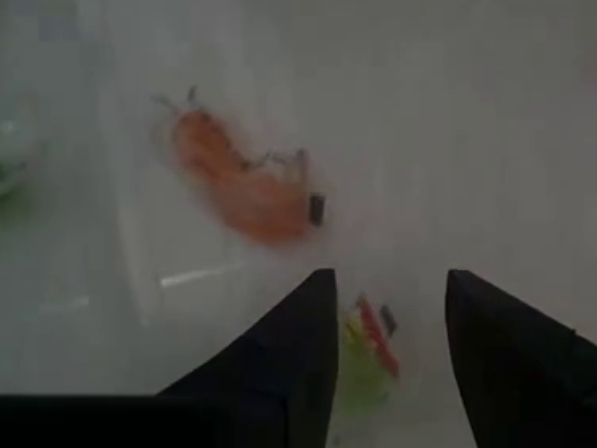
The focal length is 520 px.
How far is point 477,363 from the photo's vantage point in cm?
8.5

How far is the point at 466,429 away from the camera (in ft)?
0.497

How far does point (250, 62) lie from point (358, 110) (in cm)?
3.9

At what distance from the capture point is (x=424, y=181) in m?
0.162

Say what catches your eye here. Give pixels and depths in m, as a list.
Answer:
- small red-and-green candy (373, 347): 0.154 m
- orange candy (240, 185): 0.163 m

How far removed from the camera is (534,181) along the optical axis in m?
0.161

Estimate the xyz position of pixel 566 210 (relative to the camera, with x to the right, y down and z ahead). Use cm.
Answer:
(8.7, -0.4, 16.0)

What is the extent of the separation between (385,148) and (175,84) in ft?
0.232

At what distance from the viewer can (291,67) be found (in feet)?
0.554

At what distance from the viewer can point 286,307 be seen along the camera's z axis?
0.280 feet

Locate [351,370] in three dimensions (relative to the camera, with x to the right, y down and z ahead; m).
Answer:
(0.016, 0.043, 0.153)

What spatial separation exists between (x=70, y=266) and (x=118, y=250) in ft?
0.047

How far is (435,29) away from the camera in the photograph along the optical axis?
0.557 ft

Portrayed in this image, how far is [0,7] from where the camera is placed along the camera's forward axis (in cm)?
17.3

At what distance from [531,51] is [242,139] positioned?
0.338 feet
